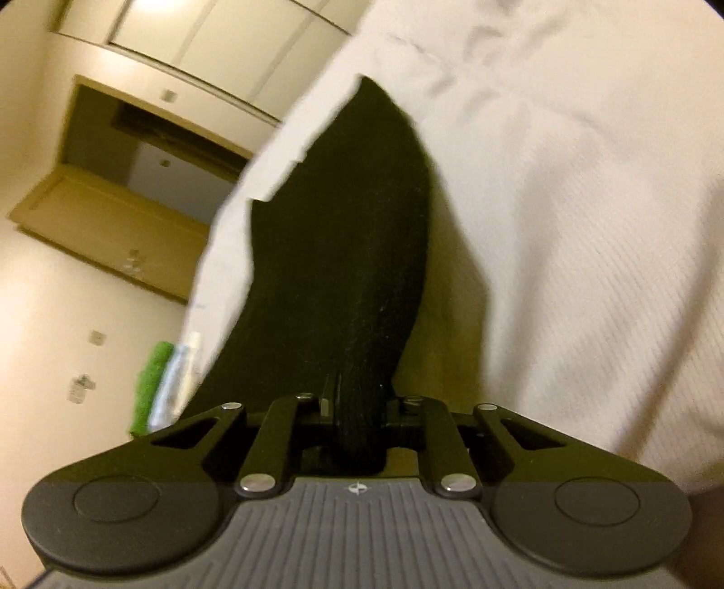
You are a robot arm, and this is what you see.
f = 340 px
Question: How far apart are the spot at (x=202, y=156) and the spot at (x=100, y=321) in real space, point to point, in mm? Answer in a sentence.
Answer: The vector from the spot at (x=202, y=156) to the spot at (x=100, y=321) has a length of 2171 mm.

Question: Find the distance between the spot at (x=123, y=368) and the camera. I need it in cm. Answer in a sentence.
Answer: In camera coordinates, the spot at (x=123, y=368) has a depth of 160.3 cm.

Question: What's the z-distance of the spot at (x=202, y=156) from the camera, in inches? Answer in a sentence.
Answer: The distance from the camera to the spot at (x=202, y=156) is 118.7 in.

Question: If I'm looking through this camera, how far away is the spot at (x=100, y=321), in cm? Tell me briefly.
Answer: The depth of the spot at (x=100, y=321) is 162.9 cm.

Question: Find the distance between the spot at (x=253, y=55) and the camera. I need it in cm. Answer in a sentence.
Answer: The estimated depth of the spot at (x=253, y=55) from the camera is 162.7 cm.

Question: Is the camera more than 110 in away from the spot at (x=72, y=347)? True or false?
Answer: False

